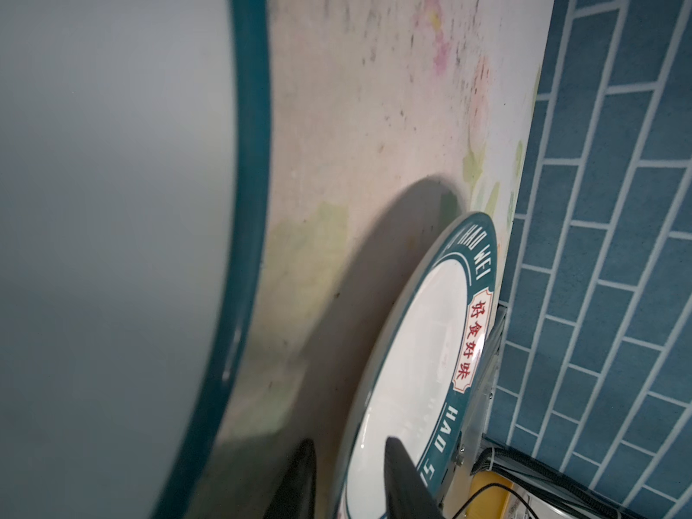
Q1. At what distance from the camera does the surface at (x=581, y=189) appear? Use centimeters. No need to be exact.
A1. 33cm

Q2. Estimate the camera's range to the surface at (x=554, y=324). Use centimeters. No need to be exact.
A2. 40cm

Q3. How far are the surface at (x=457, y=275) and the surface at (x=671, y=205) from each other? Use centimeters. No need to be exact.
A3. 30cm

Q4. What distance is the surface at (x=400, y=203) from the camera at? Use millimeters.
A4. 110mm

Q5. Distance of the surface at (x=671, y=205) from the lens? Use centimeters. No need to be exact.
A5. 29cm

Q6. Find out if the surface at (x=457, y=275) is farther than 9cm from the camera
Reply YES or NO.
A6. YES

